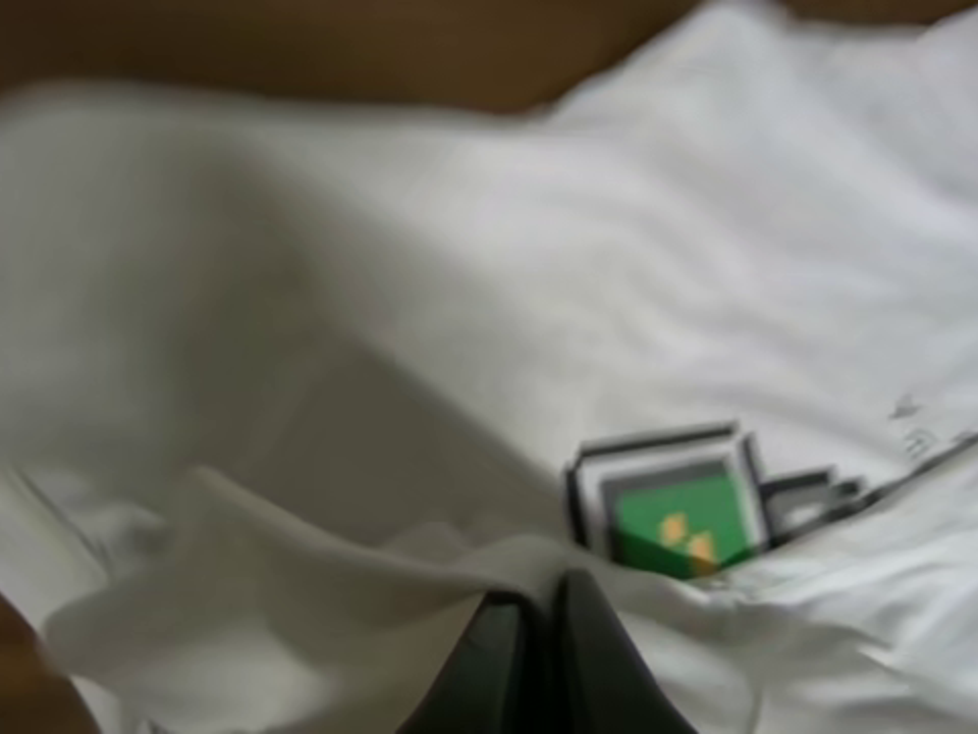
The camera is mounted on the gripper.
Fingertips: closer than 20 centimeters to the white fabric seen at (826, 225)?
nope
